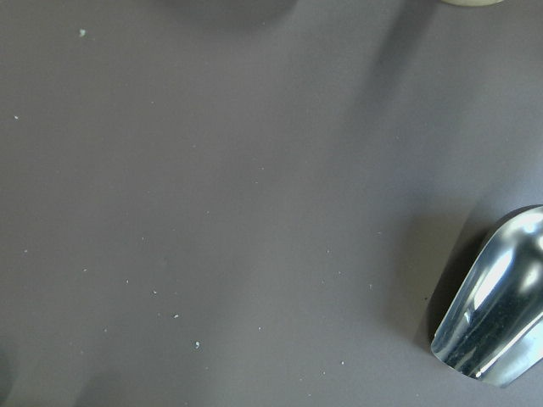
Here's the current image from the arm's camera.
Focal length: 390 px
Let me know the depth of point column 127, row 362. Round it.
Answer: Depth: 30 cm.
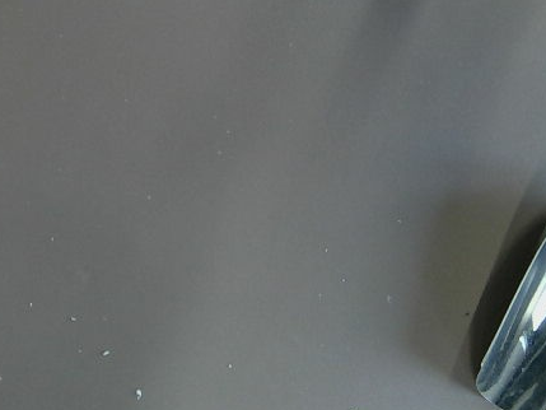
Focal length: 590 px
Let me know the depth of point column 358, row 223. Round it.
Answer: Depth: 32 cm.
